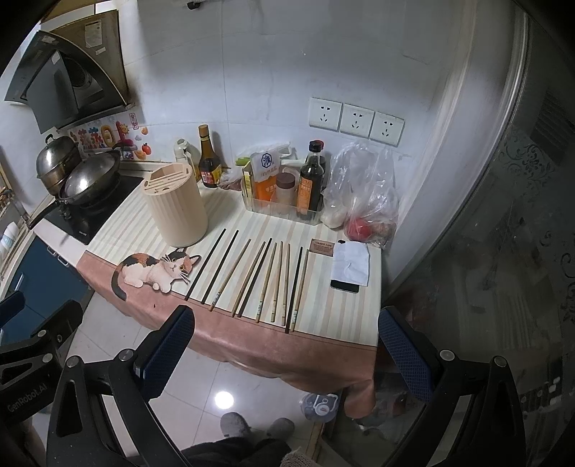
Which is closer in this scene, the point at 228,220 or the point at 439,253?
the point at 439,253

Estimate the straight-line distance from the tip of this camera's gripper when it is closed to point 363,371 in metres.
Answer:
0.426

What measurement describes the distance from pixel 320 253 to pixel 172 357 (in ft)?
1.823

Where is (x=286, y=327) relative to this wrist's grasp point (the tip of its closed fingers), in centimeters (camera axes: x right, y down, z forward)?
(-0.3, 15.2, 35.4)

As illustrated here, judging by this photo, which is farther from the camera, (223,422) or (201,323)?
(223,422)

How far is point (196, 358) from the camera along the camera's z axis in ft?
3.531

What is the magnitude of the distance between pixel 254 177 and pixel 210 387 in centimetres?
109.0

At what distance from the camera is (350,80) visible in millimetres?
448

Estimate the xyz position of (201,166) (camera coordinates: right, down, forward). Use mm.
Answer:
(-303, -276, 707)

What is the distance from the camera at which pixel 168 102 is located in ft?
1.934

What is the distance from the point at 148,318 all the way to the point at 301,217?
54.6 centimetres

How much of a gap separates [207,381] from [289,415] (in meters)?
0.481

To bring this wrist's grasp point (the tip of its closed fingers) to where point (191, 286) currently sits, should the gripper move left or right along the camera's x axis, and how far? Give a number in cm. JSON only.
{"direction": "left", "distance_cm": 24.7}

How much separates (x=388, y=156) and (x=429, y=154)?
15.9 centimetres

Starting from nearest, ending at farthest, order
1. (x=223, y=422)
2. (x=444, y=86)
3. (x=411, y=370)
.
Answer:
1. (x=411, y=370)
2. (x=444, y=86)
3. (x=223, y=422)

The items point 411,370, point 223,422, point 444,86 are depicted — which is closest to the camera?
point 411,370

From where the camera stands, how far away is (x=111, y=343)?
1046 millimetres

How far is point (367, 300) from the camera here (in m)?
0.538

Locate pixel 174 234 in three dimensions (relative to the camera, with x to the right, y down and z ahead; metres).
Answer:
(-0.309, -0.029, 0.557)

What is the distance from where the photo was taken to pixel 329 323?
499 millimetres

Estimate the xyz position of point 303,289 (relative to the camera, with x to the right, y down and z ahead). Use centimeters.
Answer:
(4.1, 11.1, 54.9)

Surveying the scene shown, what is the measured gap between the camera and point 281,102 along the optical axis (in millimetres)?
546

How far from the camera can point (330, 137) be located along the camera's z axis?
599mm

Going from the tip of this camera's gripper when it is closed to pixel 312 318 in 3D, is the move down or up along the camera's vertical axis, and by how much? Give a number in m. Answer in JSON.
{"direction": "down", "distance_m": 0.135}

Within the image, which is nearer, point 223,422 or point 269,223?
point 269,223

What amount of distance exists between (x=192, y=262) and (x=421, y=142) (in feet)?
2.436

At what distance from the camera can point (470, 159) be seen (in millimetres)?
341
